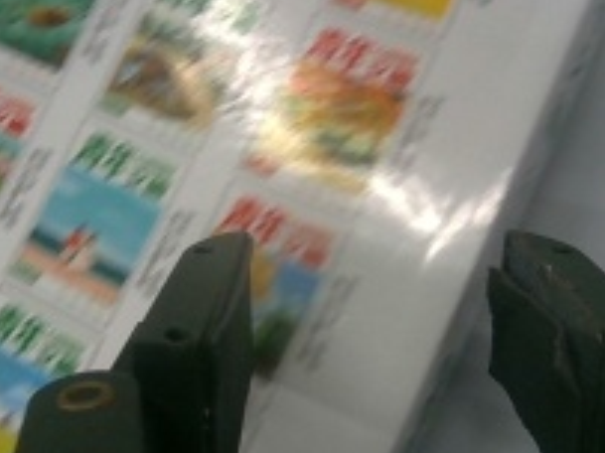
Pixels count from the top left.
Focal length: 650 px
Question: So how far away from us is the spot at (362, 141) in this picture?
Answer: 12.9cm.

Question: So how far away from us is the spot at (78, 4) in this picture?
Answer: 15.0cm.

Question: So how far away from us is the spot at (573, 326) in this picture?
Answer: 7.4cm.

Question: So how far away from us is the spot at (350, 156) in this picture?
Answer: 13.0cm.

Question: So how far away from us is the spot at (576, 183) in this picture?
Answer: 13.2cm.

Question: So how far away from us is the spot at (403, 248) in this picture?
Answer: 12.3cm.

